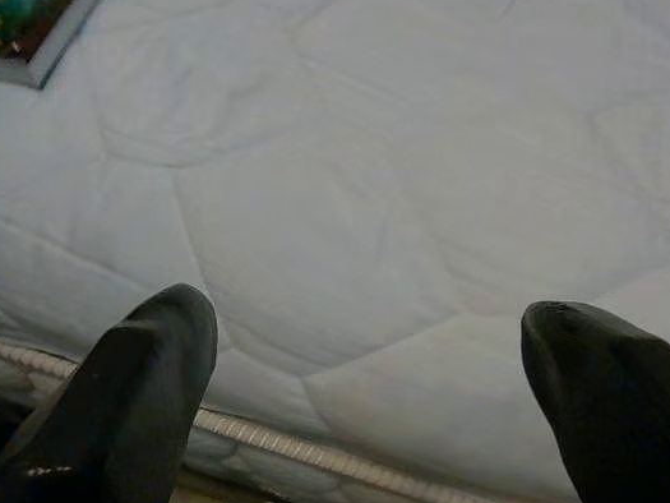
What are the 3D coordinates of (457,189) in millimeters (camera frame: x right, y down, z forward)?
(61, -30, 258)

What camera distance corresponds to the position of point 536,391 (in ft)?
0.327

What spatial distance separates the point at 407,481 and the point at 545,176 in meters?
0.173

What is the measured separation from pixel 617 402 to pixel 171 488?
0.222 feet

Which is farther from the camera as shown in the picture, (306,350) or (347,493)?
(347,493)

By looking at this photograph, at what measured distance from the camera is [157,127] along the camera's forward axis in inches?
10.41

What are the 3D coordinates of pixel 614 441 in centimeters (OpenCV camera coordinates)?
(4.0, 2.7, 7.3)

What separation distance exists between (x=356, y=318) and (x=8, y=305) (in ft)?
0.582

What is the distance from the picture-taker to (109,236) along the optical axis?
24.9 centimetres

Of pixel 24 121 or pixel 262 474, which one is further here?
pixel 262 474

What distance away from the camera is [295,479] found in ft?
0.970

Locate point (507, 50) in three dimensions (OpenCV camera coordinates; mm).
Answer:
(100, -117, 304)

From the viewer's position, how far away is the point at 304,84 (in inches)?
11.12

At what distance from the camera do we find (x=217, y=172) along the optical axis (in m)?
0.256

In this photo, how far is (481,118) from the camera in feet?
0.916

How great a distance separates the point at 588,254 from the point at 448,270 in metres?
0.068

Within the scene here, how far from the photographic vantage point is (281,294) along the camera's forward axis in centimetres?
24.2

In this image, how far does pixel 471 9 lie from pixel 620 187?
14.2 centimetres

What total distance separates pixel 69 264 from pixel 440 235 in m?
0.181

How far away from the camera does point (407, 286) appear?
24.0 centimetres
